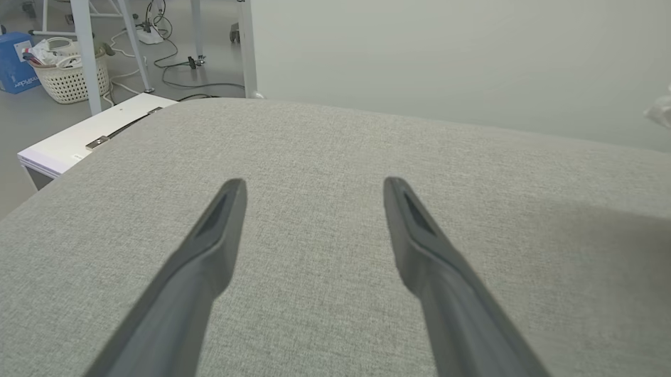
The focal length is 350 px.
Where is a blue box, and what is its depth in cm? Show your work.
Position in the image: (11, 61)
Opposite edges: (3, 34), (21, 91)
Span in pixels = sqrt((21 - 3)^2 + (91 - 34)^2) = 60 px
Actual span ≈ 21.2 cm
Depth = focal length * actual span / span in pixels = 350 * 21.2 / 60 = 123.7 cm
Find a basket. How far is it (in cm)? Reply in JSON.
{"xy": [71, 74], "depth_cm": 116.7}
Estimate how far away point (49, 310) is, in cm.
20.2
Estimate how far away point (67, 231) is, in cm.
25.6
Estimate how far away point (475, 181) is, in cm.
28.8
